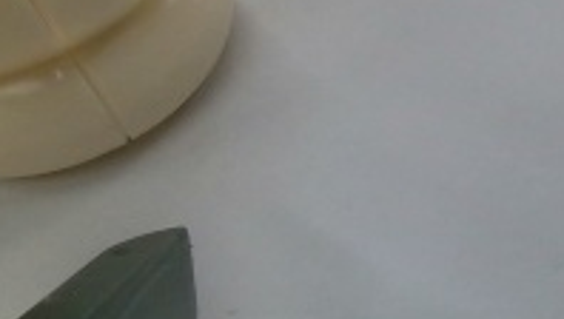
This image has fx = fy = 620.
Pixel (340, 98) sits 17.1 centimeters from the camera.
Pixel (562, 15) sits 17.2 centimeters from the camera.
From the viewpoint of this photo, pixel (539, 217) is 13.3 centimeters away.
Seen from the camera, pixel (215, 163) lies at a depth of 16.6 centimeters.
